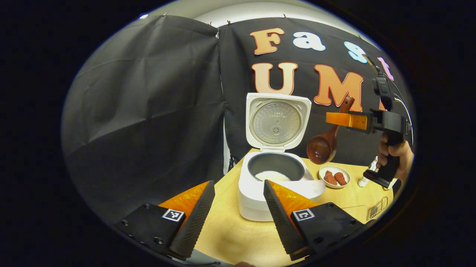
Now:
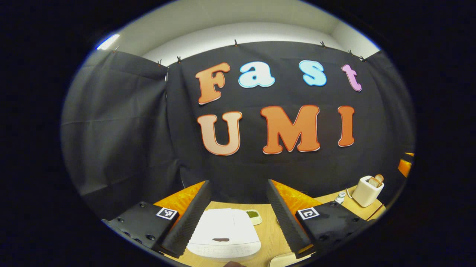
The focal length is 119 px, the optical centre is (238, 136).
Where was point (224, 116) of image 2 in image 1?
[279, 65]
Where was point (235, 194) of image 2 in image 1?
hidden
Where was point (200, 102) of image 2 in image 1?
[256, 53]
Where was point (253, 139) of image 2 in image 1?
[305, 88]
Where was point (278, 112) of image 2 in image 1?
[329, 71]
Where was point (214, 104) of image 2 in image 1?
[269, 56]
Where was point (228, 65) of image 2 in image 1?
[281, 29]
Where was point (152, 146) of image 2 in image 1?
[203, 86]
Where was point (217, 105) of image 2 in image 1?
[272, 57]
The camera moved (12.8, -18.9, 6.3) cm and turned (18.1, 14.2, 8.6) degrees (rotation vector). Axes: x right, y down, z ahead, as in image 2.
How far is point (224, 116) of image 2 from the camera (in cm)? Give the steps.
In image 1: (279, 65)
Lens distortion: too large to triangulate
Estimated depth: about 75.3 cm
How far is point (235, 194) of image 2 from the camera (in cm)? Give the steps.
In image 1: hidden, so can't triangulate
Estimated depth: about 77.7 cm
